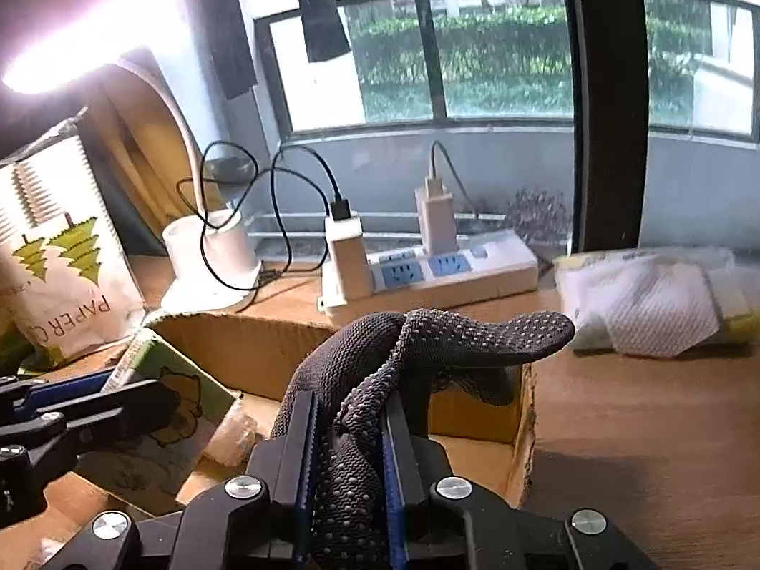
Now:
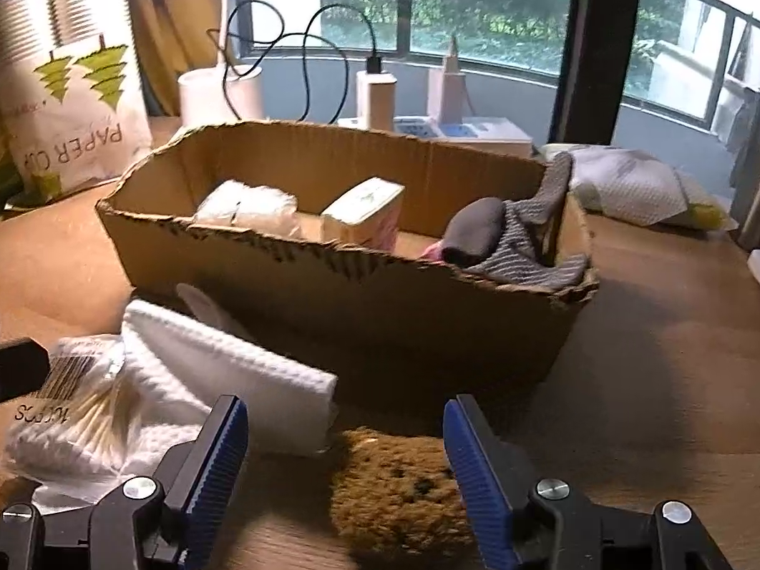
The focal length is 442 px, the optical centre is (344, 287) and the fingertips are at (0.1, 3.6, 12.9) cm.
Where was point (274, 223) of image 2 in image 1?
[219, 436]
